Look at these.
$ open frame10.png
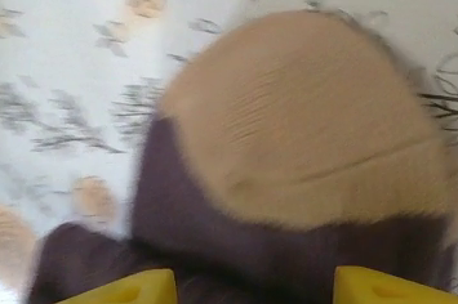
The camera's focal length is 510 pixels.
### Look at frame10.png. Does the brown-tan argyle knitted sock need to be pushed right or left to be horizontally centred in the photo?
Left

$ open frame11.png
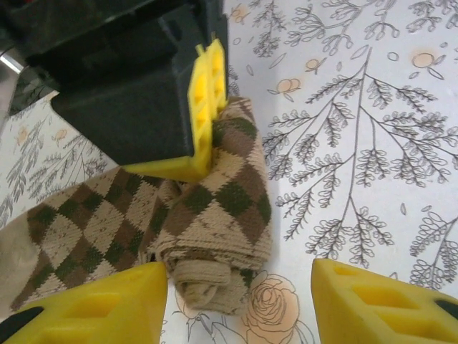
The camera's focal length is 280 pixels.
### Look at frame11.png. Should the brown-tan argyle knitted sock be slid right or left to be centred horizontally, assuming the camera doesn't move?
Right

